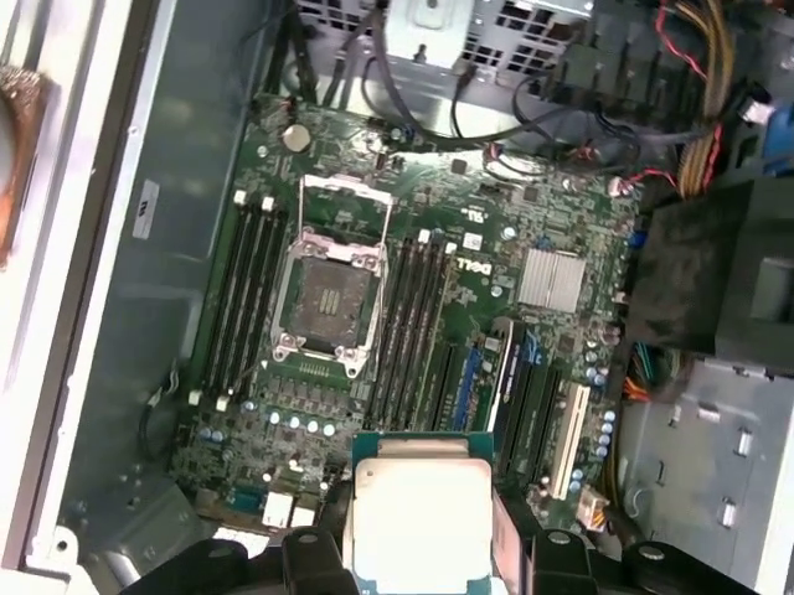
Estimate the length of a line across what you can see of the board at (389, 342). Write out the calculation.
Actual size ≈ 30.6 cm
Endpoints: (206, 300), (602, 391)
Size in pixels = √((602 - 206)² + (391 - 300)²) = 406 px
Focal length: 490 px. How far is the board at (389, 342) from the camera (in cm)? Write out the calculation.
Depth = focal length × actual size / size in pixels = 490 × 30.6 / 406 = 36.9 cm
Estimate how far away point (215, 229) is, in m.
0.36
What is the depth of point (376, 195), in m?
0.36
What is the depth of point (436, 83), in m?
0.39
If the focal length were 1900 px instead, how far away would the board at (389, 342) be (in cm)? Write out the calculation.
Depth = focal length × actual size / size in pixels = 1900 × 30.6 / 406 = 143.2 cm
